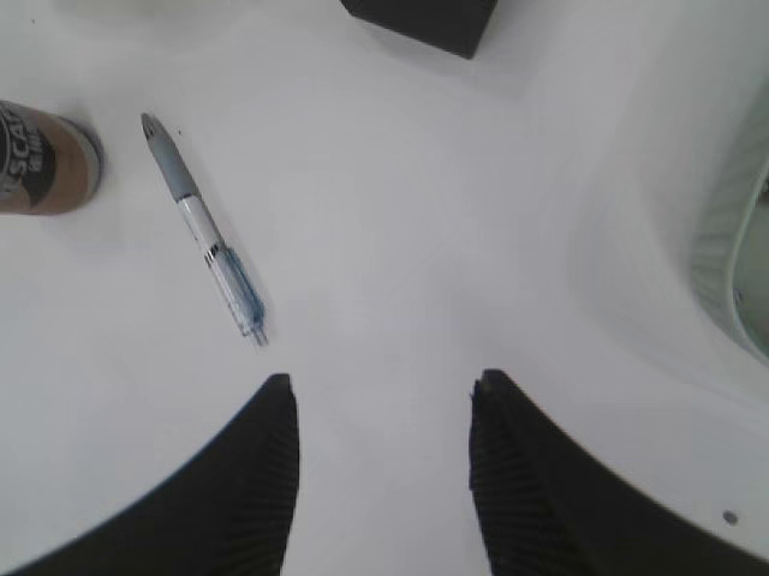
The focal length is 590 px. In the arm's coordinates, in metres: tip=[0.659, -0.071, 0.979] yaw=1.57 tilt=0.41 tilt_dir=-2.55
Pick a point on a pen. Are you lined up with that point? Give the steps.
Pen: at (238, 293)
Going straight down, the gripper lands at: (460, 281)
Offset right in the image ≈ -0.120 m
Offset up in the image ≈ -0.008 m
Image right, in the arm's axes = (cos(yaw), sin(yaw)) = (cos(1.57), sin(1.57)) = (0.001, 1.000)
Image up, in the arm's axes = (-sin(yaw), cos(yaw)) = (-1.000, 0.001)
Move = offset right × image right + offset up × image up = -0.120 × (0.001, 1.000) + (-0.008) × (-1.000, 0.001) = (0.008, -0.120) m
New position = tip + move = (0.659, -0.071) + (0.008, -0.120) = (0.667, -0.191) m
Distance to move = √(0.008² + (-0.120)²) = 0.120 m
Lined up (within 0.02 m)? 0.120 ≥ 0.02, so no
